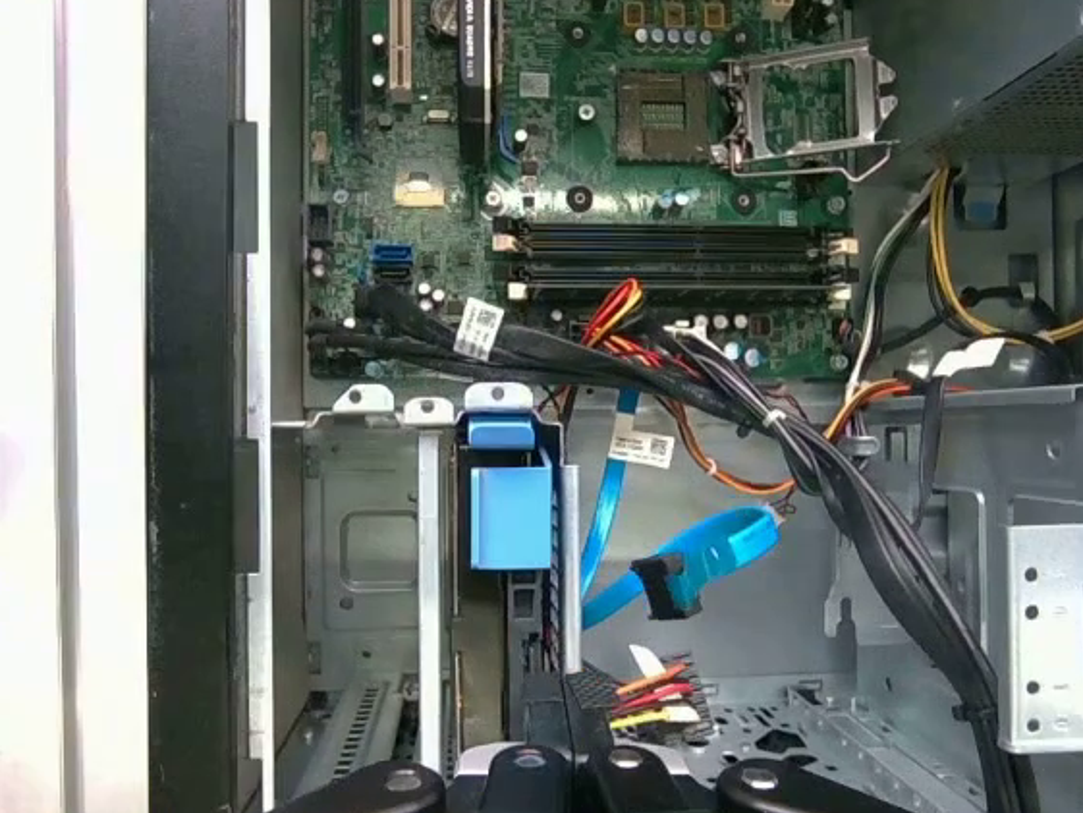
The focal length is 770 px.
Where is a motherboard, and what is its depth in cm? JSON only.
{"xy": [526, 114], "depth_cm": 34.2}
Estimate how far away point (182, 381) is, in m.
0.18
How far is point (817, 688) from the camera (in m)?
0.36
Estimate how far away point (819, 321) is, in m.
0.35
